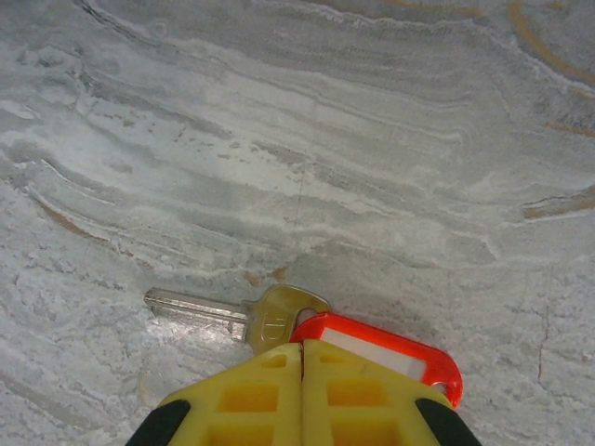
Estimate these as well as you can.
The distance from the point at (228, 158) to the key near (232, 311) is 43 mm.
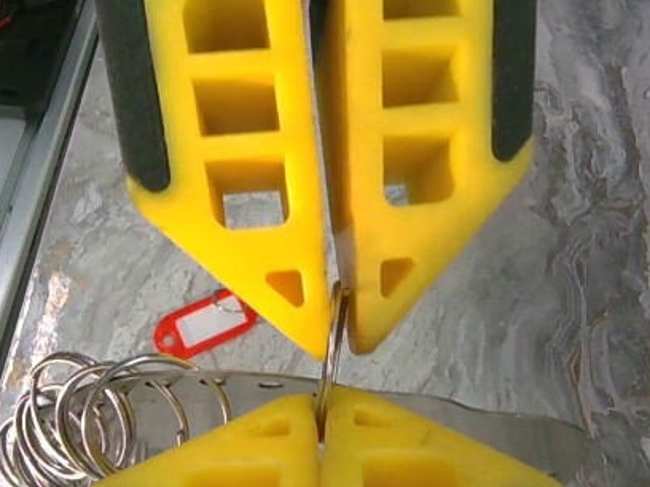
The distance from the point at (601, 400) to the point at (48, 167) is 295 mm.
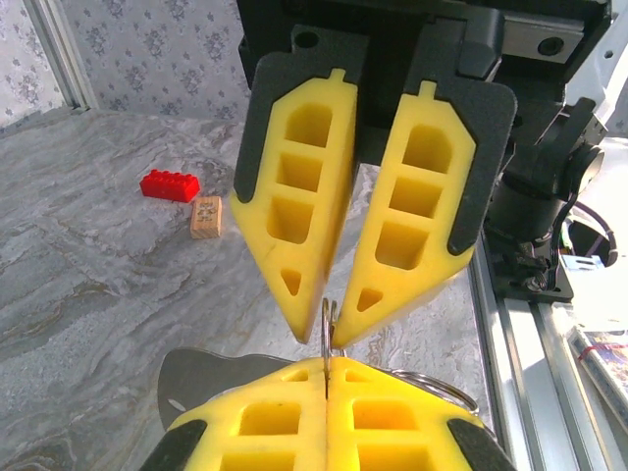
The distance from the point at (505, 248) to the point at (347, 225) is 167 mm.
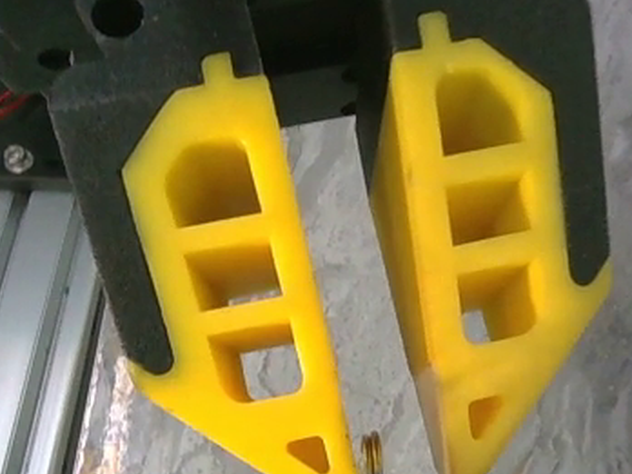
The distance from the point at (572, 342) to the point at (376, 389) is 211 mm.
